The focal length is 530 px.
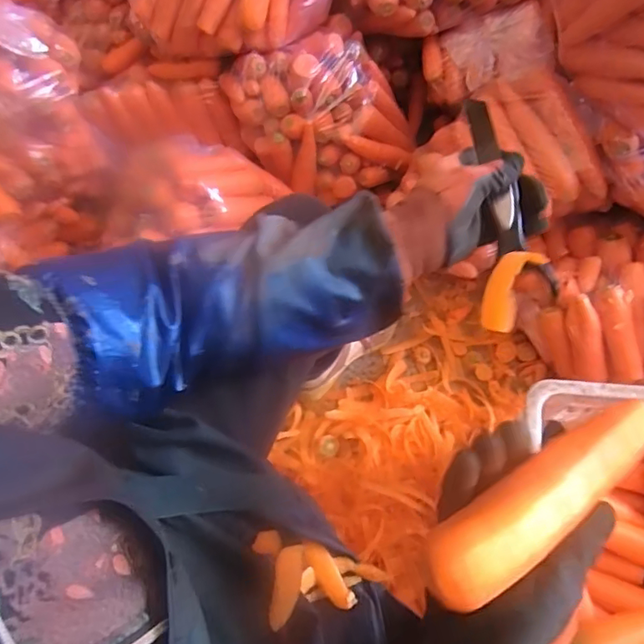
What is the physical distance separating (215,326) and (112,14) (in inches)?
37.57

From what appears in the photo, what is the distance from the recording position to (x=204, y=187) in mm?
836

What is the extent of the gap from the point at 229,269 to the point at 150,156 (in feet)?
1.848

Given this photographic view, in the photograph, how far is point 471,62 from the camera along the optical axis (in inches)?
37.63

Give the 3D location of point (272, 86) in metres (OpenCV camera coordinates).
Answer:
(-0.090, -0.446, 0.958)

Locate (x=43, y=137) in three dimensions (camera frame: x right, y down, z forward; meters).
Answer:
(-0.480, -0.326, 0.914)

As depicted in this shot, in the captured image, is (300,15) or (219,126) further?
(219,126)

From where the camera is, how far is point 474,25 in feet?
3.088

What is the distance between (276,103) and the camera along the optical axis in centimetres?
97.6

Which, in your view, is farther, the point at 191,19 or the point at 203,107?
the point at 203,107

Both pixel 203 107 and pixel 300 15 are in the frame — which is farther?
pixel 203 107

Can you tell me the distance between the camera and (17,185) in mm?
937

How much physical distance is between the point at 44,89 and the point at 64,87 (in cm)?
4.8

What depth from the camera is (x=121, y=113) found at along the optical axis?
3.263 feet

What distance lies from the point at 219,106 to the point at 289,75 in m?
0.207

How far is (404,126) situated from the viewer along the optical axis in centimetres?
102.8

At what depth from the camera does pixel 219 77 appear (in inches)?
39.44

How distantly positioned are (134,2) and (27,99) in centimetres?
26.4

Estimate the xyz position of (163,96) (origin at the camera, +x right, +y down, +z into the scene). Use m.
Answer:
(-0.317, -0.461, 1.044)

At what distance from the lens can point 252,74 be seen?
945mm

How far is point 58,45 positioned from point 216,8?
11.10 inches
